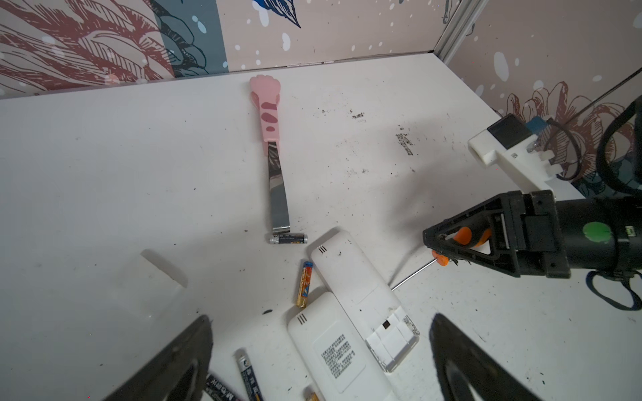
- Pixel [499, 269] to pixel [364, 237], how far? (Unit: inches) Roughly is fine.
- 5 inches.
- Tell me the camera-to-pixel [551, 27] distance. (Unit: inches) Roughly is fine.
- 17 inches.
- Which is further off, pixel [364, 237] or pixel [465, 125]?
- Pixel [465, 125].
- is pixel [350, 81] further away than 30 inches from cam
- Nope.
